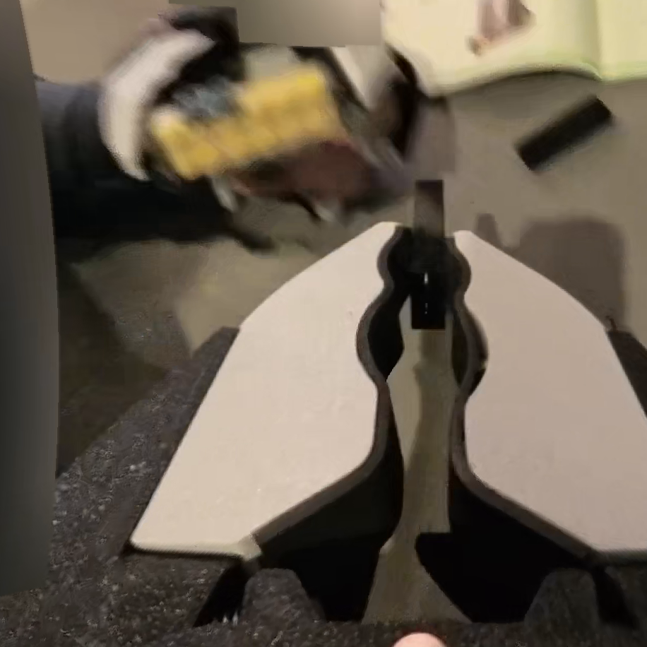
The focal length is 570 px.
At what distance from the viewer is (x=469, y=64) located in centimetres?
29.2

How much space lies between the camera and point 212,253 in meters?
0.339

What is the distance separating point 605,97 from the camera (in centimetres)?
26.9

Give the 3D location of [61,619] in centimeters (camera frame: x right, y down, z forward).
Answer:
(-2.5, 2.9, 6.5)

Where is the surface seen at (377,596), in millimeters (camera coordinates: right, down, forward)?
(26, 116, 255)

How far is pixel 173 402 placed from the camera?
0.286 ft

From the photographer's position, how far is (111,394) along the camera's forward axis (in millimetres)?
337

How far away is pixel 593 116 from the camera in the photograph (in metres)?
0.260

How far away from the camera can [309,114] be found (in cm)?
15.9

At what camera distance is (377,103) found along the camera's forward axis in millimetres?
157

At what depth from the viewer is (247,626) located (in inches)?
2.26
